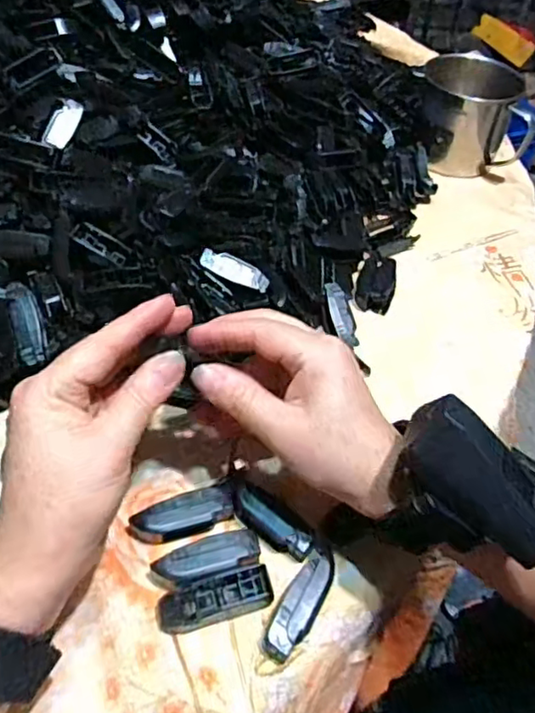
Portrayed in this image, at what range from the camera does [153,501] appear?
36.4 cm

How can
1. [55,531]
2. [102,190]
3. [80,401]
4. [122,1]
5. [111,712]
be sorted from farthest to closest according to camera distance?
[122,1] > [102,190] > [111,712] > [80,401] > [55,531]

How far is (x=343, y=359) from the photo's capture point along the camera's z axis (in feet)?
0.993

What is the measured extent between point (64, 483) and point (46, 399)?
3.6 cm

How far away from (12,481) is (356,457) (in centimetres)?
15.0

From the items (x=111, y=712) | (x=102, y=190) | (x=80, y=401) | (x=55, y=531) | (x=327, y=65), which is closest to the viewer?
(x=55, y=531)

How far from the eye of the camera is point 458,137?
55.9cm

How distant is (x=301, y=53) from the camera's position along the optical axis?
1.747 feet

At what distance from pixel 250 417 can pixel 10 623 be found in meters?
0.125

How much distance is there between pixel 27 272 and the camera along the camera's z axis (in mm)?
389

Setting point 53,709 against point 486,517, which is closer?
point 486,517

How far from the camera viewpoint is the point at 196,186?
1.424ft

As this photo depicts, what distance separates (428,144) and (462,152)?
34mm

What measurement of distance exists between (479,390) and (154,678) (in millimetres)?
263

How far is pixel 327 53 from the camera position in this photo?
54.9 centimetres

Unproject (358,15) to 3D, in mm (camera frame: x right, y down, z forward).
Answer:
(132, -490, 792)

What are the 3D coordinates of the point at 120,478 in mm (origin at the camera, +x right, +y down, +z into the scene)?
(-64, 50, 274)

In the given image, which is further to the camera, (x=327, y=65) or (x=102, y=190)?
(x=327, y=65)

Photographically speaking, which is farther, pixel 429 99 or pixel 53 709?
pixel 429 99

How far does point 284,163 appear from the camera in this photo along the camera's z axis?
0.490 meters

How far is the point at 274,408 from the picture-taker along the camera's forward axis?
300mm

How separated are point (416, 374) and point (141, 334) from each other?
225mm

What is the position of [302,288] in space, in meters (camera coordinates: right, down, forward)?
(0.025, -0.052, 0.433)
